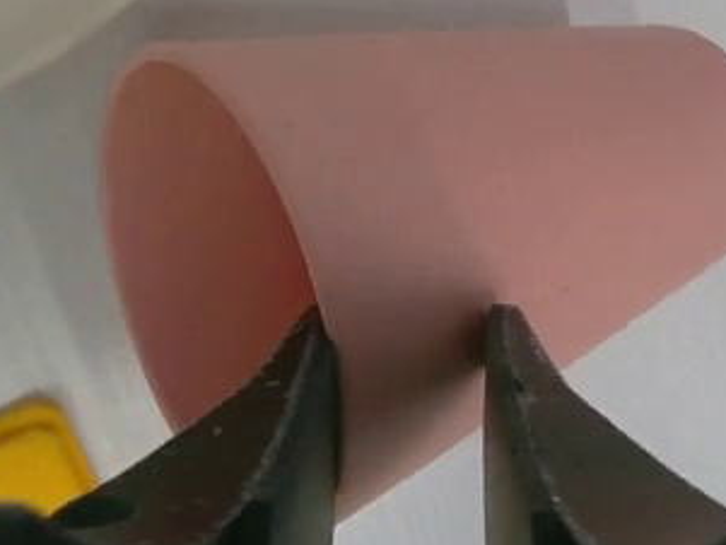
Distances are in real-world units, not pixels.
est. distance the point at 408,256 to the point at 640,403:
0.174 m
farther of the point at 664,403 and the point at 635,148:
The point at 664,403
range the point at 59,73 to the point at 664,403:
0.197 m
